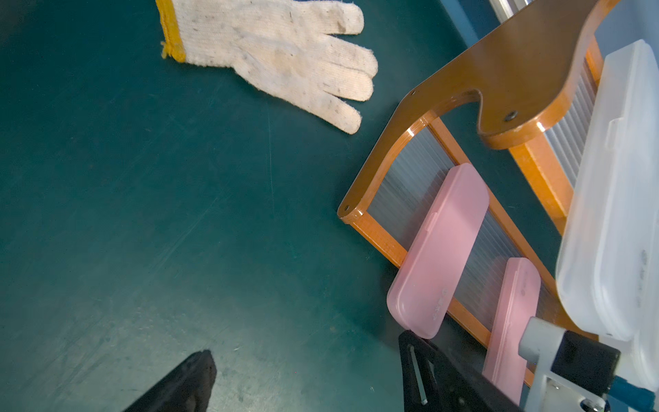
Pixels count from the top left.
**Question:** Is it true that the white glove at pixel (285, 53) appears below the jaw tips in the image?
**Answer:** no

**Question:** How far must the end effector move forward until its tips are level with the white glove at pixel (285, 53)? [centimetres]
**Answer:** 19.7 cm

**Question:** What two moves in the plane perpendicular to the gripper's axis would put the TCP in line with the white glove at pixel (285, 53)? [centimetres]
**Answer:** left 3.7 cm, up 12.4 cm

